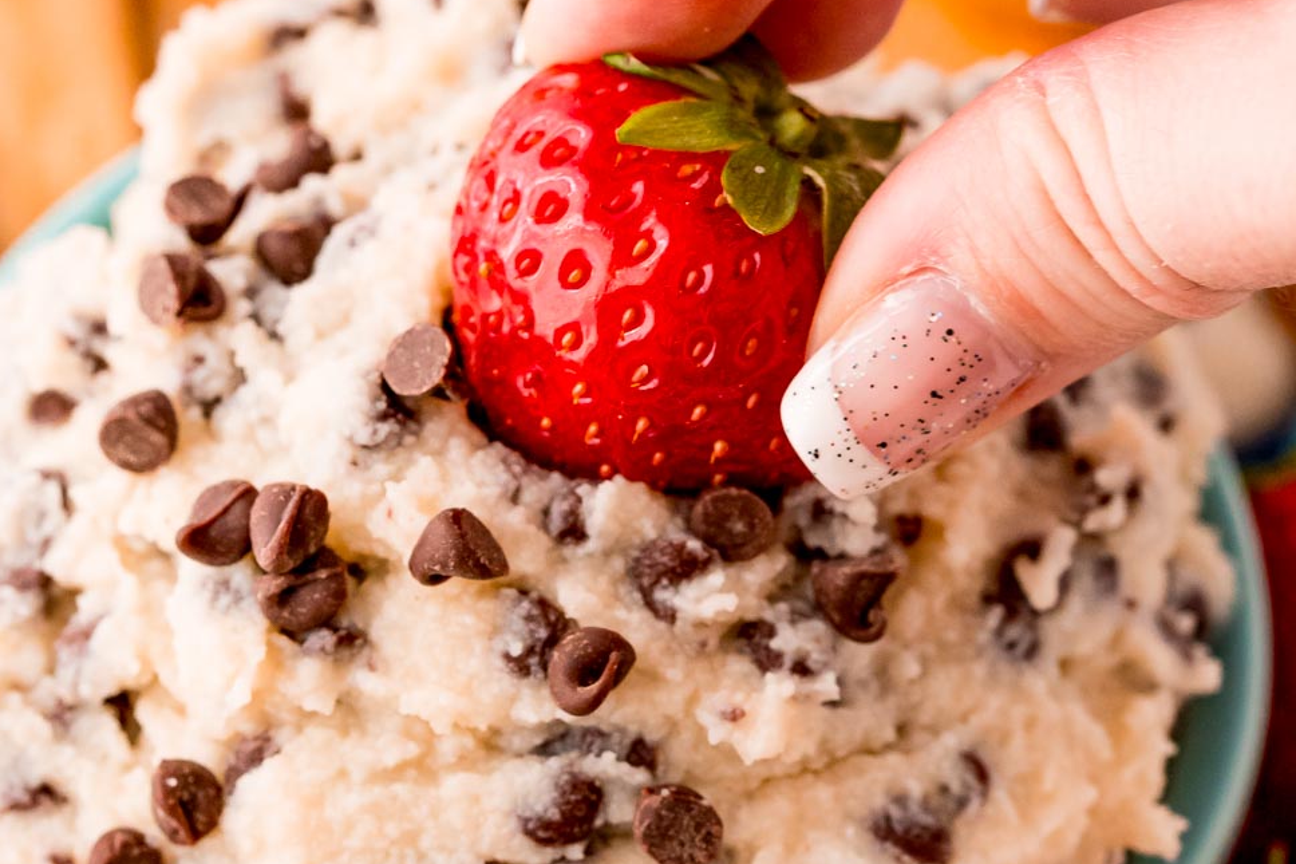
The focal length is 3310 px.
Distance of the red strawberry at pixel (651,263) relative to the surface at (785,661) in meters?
around 0.031 m
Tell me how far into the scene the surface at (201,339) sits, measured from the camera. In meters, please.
around 0.240 m
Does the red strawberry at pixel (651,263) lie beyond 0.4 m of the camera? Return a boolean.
false
